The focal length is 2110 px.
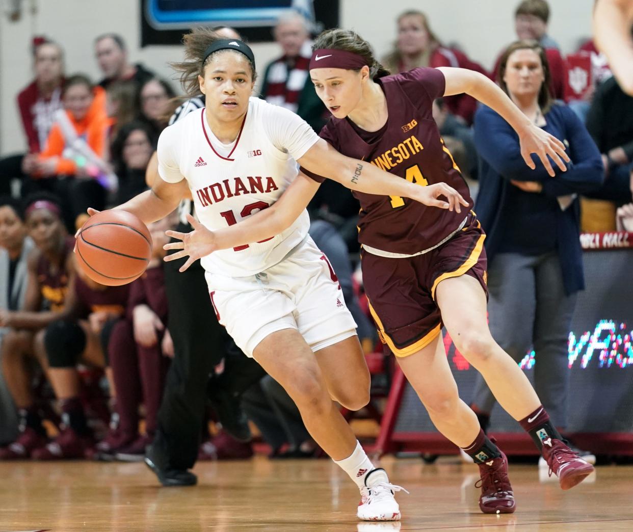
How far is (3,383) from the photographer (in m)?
16.7

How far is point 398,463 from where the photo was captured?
13586 millimetres

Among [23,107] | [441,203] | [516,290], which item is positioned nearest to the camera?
[441,203]

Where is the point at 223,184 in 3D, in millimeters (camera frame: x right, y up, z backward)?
(-387, 340, -8828)

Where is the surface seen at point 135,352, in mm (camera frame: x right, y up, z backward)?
(-1311, -625, -15281)

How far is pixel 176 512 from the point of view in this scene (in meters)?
9.11

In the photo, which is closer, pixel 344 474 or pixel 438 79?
pixel 438 79

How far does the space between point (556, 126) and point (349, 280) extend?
290 cm

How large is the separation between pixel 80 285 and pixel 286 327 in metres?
7.65

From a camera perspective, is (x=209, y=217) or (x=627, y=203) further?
(x=627, y=203)

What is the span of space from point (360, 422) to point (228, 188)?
8347 mm

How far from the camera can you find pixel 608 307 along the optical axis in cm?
1230

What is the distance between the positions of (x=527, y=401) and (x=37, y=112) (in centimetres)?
1354

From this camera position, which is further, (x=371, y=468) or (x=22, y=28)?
(x=22, y=28)

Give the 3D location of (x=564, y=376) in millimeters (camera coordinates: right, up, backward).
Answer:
(1372, -609, -11656)

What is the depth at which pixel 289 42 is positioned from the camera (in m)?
17.9

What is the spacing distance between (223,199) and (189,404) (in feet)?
8.43

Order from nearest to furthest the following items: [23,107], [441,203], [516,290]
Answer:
1. [441,203]
2. [516,290]
3. [23,107]

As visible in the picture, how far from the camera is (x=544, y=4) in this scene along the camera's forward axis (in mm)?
16391

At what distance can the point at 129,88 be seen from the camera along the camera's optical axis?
62.0 ft

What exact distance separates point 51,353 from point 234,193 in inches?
289

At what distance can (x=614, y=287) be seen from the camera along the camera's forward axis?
12.3m

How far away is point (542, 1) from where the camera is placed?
53.9 ft
